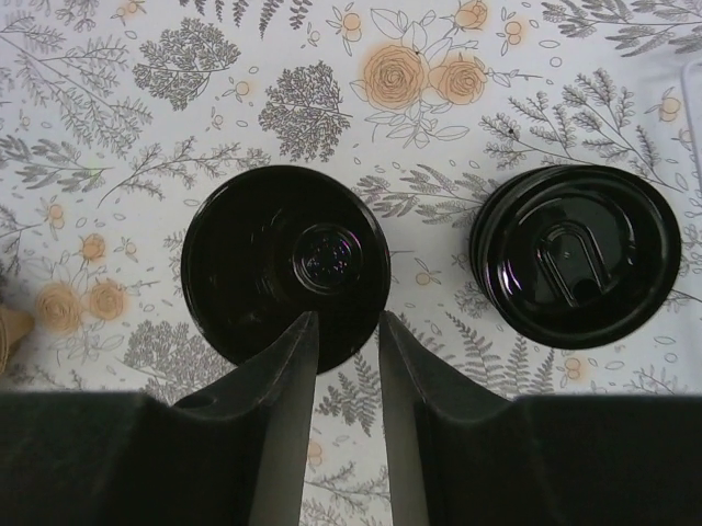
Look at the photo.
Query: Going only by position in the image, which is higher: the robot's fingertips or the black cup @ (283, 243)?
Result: the black cup @ (283, 243)
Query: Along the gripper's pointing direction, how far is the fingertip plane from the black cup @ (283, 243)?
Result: 8.7 cm
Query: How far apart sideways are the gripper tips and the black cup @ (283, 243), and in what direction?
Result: left: 3.8 cm
